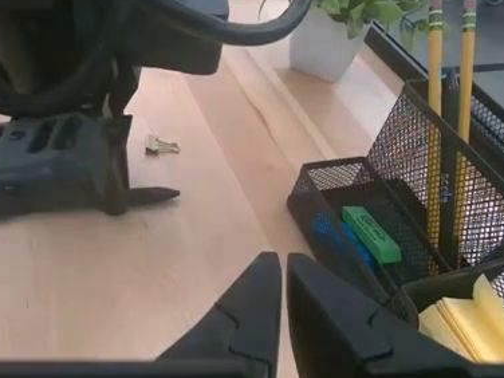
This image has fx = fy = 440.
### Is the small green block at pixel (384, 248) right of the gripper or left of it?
right

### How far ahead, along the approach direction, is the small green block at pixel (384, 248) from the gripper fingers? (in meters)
0.154

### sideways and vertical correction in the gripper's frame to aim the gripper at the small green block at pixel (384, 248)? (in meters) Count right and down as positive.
0.078, 0.068

